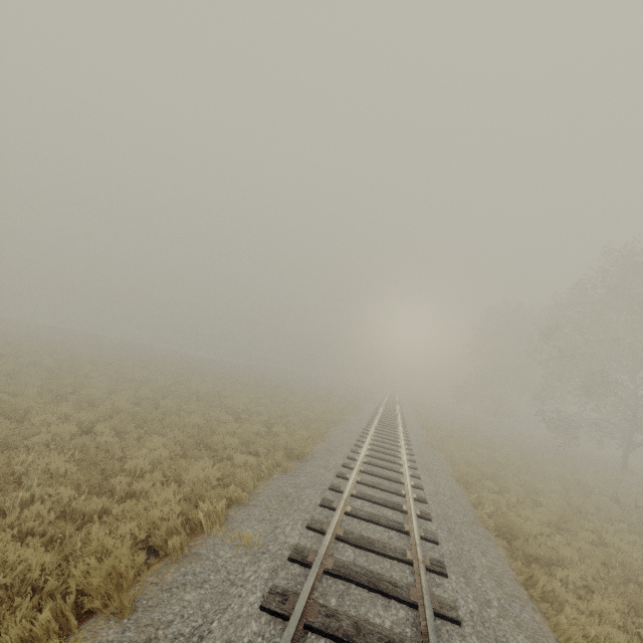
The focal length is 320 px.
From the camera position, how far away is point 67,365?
1856 cm

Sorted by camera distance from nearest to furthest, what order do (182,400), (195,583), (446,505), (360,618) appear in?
(360,618)
(195,583)
(446,505)
(182,400)

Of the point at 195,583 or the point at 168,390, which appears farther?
the point at 168,390

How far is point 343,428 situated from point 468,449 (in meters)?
8.95

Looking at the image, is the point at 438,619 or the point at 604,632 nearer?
the point at 438,619

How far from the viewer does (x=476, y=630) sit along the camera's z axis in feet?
14.2

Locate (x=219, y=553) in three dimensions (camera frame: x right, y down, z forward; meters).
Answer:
(-1.57, 3.58, 4.96)

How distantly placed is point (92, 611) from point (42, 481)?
3703mm

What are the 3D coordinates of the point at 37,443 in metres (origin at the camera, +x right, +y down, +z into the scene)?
(-6.93, 2.98, 7.85)

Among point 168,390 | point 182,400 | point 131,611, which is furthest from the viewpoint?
point 168,390

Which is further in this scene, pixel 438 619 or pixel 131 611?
pixel 438 619

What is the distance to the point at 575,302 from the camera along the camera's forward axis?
26.9 meters

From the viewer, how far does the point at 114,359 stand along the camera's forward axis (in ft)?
89.5

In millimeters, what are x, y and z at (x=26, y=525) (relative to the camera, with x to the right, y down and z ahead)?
(-4640, 3217, 5059)

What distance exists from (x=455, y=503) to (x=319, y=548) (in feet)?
20.5

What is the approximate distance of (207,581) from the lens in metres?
4.34

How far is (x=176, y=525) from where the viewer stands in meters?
5.56

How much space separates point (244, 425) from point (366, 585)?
10209 millimetres

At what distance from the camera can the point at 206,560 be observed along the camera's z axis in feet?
15.6

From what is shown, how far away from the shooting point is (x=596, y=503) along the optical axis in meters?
13.6

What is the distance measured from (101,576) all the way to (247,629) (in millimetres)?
1729

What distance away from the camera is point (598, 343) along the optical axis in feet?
83.5

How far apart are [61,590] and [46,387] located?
37.6 feet
